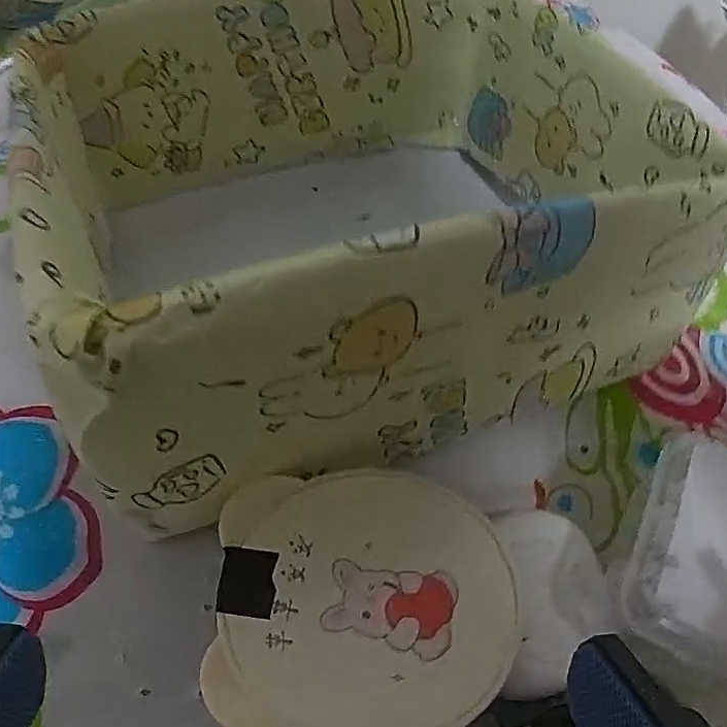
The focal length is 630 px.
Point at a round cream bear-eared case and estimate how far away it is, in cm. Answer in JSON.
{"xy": [366, 609], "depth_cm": 14.6}
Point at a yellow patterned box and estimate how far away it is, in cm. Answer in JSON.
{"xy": [349, 354], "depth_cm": 12.6}
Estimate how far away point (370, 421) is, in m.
0.160
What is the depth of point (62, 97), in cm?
18.3
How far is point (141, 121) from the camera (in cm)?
21.0
